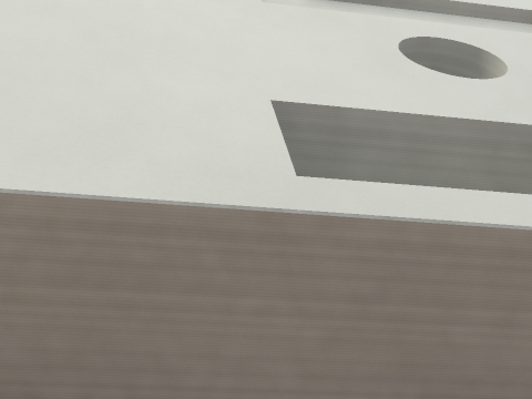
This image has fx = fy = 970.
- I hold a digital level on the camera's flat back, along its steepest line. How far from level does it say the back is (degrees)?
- ~62 degrees.
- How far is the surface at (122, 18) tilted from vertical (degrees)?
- ~90 degrees.
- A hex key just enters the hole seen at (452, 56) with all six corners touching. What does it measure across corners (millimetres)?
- ~31 millimetres.
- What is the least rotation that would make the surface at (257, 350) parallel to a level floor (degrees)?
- ~90 degrees.
